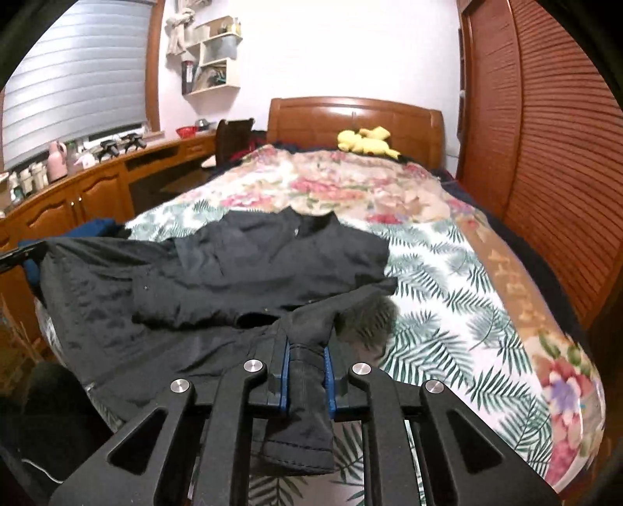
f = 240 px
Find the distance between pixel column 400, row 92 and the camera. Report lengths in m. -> 1.502 m
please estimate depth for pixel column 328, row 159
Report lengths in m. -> 1.531 m
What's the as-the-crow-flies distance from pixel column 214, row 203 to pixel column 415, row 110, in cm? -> 169.0 cm
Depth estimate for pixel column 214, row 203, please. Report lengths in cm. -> 89.4 cm
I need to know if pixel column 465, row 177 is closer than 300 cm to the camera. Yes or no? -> yes
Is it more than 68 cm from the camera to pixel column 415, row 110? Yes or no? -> yes
